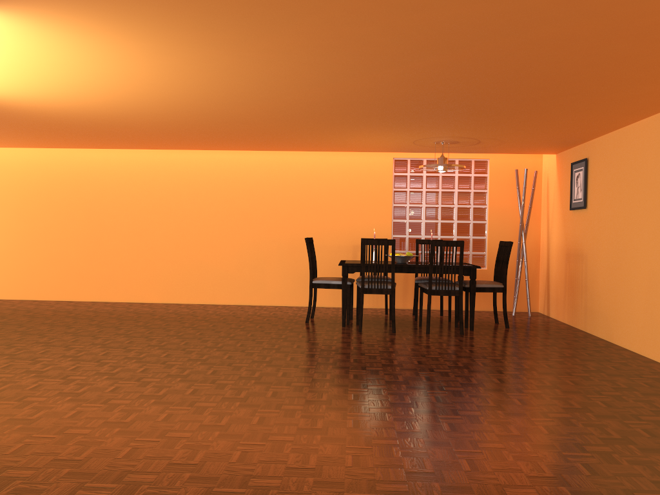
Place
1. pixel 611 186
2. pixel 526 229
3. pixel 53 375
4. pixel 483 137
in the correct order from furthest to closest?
pixel 526 229, pixel 483 137, pixel 611 186, pixel 53 375

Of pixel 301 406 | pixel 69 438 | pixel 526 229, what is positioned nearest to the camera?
pixel 69 438

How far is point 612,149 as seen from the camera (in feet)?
15.3

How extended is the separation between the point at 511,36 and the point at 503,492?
1.86 meters

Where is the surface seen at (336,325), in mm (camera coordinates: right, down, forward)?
(56, 714, 5252)

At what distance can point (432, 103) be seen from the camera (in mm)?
3802

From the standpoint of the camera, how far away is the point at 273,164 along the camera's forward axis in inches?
257

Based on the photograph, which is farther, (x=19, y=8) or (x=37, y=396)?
(x=37, y=396)

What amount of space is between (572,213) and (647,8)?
3.54 metres

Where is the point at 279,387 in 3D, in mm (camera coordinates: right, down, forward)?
(-273, 755, 3079)

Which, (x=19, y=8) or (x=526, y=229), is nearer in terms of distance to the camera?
(x=19, y=8)

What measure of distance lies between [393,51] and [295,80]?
74cm

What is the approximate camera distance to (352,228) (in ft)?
21.4

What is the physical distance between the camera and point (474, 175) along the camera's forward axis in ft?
21.2

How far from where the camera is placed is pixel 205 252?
21.6ft

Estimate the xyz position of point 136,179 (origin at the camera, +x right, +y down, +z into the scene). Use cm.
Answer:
(-223, -79, 661)

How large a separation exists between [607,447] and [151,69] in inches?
113

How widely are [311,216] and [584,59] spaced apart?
4.04 metres

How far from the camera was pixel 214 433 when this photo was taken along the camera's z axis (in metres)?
2.36

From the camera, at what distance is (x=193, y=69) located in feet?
10.2

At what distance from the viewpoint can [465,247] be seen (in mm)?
6482

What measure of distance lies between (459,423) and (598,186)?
3.23 meters

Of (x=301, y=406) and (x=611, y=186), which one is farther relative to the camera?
(x=611, y=186)
